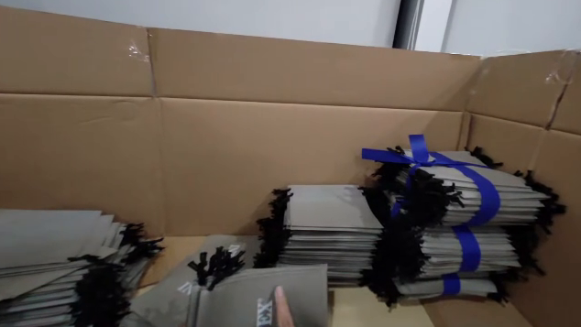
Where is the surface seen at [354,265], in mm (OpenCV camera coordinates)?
(124, 254, 565)

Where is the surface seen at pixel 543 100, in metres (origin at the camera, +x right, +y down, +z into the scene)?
(0.447, -0.146, 0.435)

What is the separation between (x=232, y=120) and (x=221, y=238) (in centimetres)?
39.4

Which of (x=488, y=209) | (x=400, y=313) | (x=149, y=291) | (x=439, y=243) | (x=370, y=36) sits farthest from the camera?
(x=370, y=36)

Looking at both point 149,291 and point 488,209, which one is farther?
point 149,291

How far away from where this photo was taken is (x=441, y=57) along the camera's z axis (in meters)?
0.562

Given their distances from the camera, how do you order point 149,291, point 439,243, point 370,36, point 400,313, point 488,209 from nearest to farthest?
point 488,209
point 439,243
point 400,313
point 149,291
point 370,36

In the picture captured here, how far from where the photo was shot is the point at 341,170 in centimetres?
71.5

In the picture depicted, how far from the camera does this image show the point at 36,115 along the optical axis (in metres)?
0.647

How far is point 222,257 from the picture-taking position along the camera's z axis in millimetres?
471

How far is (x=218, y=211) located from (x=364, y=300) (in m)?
0.407

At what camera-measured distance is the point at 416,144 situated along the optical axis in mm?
590

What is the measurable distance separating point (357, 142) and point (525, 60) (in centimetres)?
41.3

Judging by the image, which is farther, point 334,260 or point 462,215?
point 334,260

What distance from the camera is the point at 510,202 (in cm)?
44.0

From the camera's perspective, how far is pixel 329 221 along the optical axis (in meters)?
0.573

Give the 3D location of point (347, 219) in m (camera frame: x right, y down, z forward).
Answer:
(0.115, 0.146, 0.582)

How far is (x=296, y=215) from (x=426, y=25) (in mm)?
688

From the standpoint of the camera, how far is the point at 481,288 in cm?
52.1

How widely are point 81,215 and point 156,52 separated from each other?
0.457 meters

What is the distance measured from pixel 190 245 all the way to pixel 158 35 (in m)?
0.611

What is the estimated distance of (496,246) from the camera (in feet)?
1.559

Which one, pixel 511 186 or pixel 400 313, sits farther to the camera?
pixel 400 313
